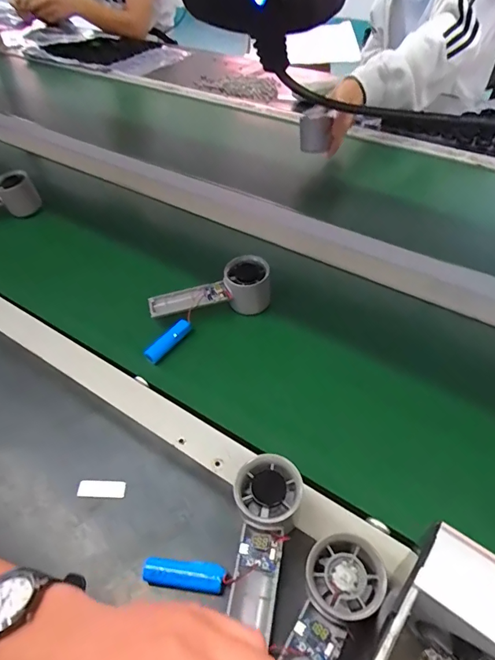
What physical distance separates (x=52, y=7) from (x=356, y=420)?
1.32 meters

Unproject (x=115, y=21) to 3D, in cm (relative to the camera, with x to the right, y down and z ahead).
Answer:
(-44.1, -102.9, 148.0)

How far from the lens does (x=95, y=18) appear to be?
137.1cm

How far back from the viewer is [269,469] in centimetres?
38.4

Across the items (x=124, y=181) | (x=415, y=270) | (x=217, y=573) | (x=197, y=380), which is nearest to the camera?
(x=217, y=573)

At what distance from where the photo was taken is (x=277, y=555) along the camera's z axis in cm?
35.6

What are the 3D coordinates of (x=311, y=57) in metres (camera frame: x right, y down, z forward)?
(0.173, -0.730, 1.187)

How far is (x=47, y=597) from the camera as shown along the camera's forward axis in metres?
0.26

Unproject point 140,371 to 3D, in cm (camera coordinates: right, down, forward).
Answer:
(-12.7, 5.0, 52.9)

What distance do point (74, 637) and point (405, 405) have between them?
399mm

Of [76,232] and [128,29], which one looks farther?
[128,29]

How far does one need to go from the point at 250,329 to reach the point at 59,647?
1.260 feet

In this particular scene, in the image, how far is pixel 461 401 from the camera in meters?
0.51

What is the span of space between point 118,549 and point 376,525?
0.23 m

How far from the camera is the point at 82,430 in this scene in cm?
47.5

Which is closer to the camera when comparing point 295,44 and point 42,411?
point 42,411

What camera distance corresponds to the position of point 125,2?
146.0 centimetres

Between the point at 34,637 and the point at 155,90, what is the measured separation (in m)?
1.12

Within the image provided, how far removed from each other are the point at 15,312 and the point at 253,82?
0.84 meters

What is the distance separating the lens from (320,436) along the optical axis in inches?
20.56

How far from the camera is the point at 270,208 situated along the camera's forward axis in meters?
0.76

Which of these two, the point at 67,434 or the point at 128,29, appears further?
the point at 128,29

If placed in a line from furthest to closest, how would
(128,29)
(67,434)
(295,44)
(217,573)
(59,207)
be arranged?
(128,29)
(295,44)
(59,207)
(67,434)
(217,573)
